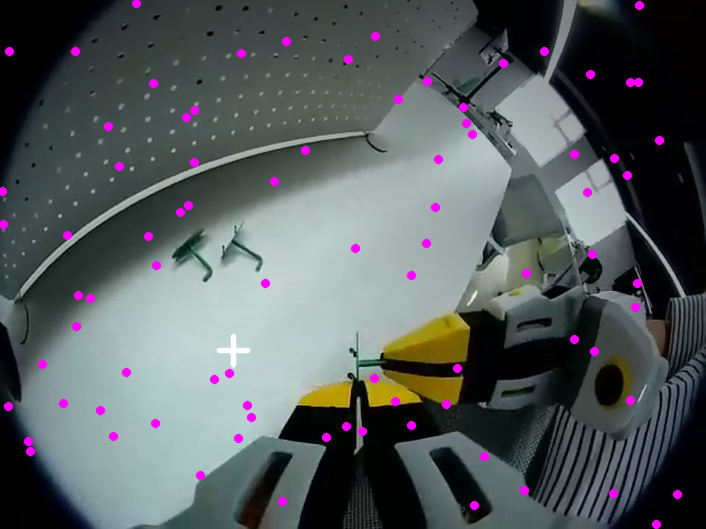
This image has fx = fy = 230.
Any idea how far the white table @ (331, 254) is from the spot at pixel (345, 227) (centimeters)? approx. 4.8 centimetres
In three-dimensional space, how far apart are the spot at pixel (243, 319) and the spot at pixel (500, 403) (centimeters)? approx. 22.1 centimetres
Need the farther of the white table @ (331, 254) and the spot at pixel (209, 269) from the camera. the white table @ (331, 254)
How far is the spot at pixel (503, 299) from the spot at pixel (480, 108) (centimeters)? approx. 361.1 centimetres
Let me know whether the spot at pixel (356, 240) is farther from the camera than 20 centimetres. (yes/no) yes
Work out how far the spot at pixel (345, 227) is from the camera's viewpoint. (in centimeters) approx. 30.6 centimetres
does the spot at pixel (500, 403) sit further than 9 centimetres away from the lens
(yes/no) yes
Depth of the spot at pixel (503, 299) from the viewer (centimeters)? approx. 11.5 centimetres
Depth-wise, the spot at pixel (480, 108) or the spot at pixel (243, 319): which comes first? the spot at pixel (243, 319)
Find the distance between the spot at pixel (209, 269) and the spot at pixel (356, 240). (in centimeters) approx. 18.6 centimetres
